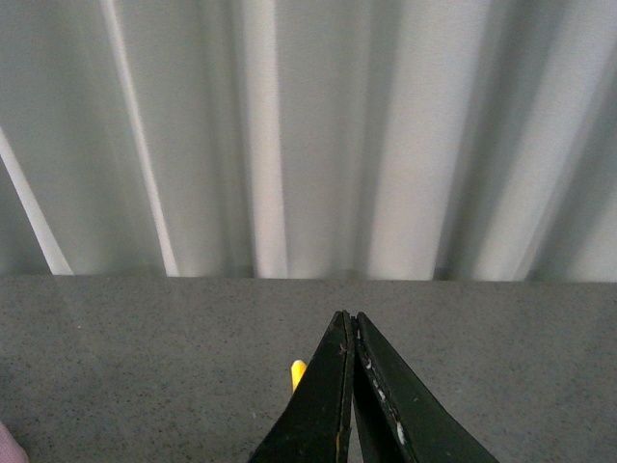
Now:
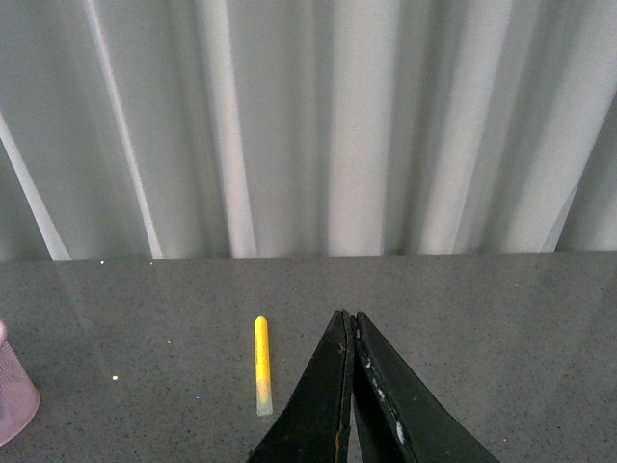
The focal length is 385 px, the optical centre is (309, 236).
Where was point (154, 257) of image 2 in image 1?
[169, 274]
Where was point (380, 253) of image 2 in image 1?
[429, 278]
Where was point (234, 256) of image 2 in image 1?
[261, 276]
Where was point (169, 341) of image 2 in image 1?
[188, 389]
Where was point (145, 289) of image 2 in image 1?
[158, 316]
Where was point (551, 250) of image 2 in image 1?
out of view
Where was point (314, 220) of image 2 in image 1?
[354, 237]
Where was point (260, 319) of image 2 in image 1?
[298, 363]
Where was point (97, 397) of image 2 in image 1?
out of view
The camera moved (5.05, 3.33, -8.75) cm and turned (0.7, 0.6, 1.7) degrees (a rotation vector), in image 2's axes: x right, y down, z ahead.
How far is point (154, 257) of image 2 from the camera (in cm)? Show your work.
Match in image 1: (169, 274)
Lens distortion: small
With the camera's turn undone = (169, 274) rotated by (-0.7, -0.6, -1.7) degrees = (165, 283)
Disparity in y = 283 − 257 = 26 px
Pixels from centre = 283 − 236 = 47 px
Depth = (focal length × move down − pixels from centre × move ahead) ÷ disparity = (385 × 3.33 − 47 × (-8.75)) ÷ 26 = (1282.05 − (-411.25)) ÷ 26 = 1693.3 ÷ 26 = 65.1 cm
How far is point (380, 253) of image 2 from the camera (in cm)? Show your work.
Match in image 1: (429, 278)
Lens distortion: small
With the camera's turn undone = (429, 278) rotated by (-0.7, -0.6, -1.7) degrees = (426, 279)
Disparity in x = 426 − 380 = 46 px
Pixels from centre = 426 − 309 = 117 px
Depth = (focal length × move right − pixels from centre × move ahead) ÷ disparity = (385 × 5.05 − 117 × (-8.75)) ÷ 46 = (1944.25 − (-1023.75)) ÷ 46 = 2968 ÷ 46 = 64.5 cm
